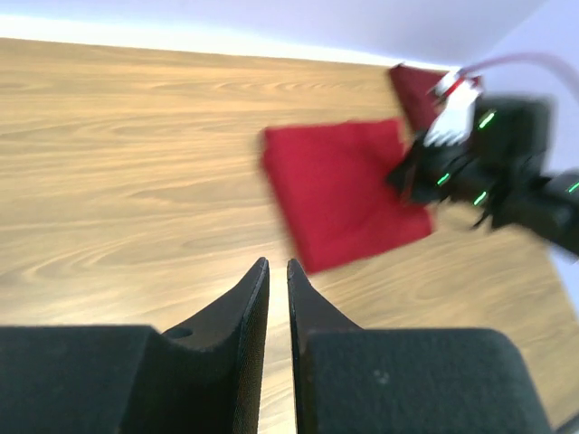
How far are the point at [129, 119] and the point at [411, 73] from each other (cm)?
About 52.0 cm apart.
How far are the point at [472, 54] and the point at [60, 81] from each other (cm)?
About 80.9 cm apart.
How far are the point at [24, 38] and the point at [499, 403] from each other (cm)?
About 60.8 cm apart.
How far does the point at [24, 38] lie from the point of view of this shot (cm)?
Roughly 45.0 cm.
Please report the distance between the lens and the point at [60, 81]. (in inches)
Around 17.7 in.
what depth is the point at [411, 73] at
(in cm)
Roughly 68.4 cm from the viewpoint.
